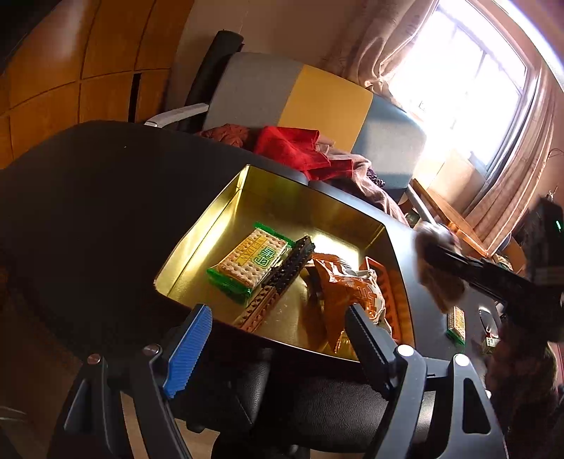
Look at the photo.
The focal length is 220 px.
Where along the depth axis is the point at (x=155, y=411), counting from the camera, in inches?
1.7
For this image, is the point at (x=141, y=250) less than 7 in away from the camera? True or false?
False.
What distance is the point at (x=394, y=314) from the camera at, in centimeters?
25.2
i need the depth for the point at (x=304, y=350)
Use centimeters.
15.2
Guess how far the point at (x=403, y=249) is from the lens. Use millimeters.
460
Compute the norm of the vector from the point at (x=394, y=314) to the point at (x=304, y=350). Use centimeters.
17.0
